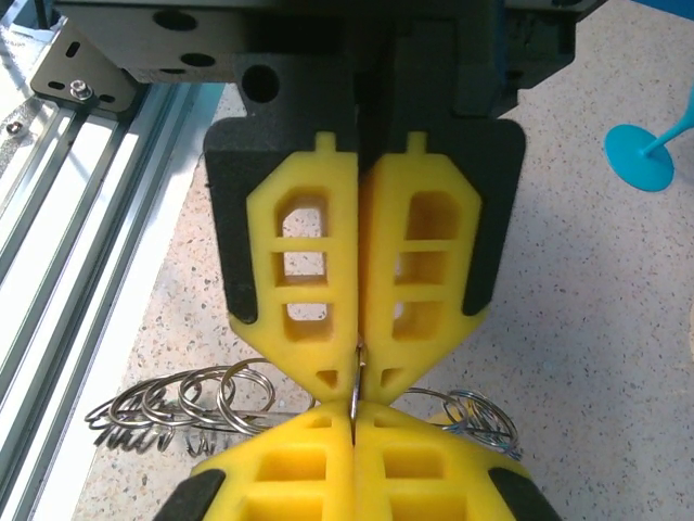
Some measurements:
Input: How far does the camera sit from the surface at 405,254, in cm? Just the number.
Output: 8.9
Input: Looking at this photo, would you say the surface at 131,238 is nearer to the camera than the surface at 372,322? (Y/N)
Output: N
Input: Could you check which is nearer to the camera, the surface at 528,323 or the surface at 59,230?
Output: surface at 59,230
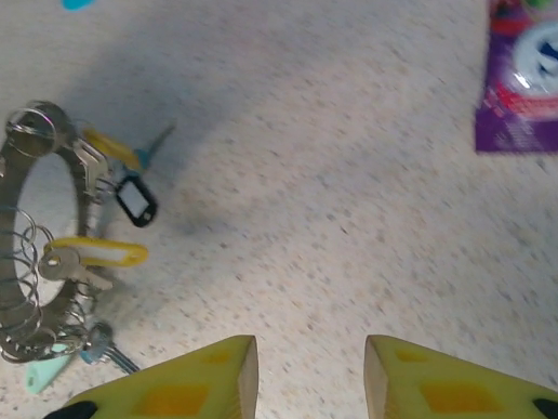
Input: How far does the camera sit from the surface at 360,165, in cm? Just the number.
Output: 24.3
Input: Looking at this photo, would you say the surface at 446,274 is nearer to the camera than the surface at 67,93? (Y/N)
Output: Y
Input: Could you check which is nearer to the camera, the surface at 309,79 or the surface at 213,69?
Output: surface at 309,79
